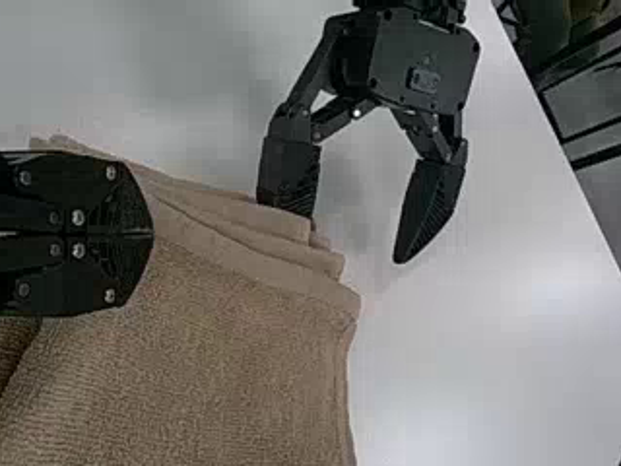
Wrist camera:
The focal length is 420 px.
Prompt: How much larger is the depth of point (396, 61) than that of point (74, 379)?
a) 3.2 centimetres
b) 1.8 centimetres
c) 5.8 centimetres
Response: c) 5.8 centimetres

Prompt: is the towel at (206, 340) further away than 30 centimetres from cam
a) Yes
b) No
Response: b) No

Prompt: Estimate the true distance between point (171, 366) and the towel at (206, 340).
a) 17.4 centimetres
b) 8.7 centimetres
c) 2.1 centimetres
d) 4.3 centimetres
Response: c) 2.1 centimetres

Prompt: Of point (171, 366) and point (424, 173), is the latter farther from the camera?
a) Yes
b) No
Response: a) Yes

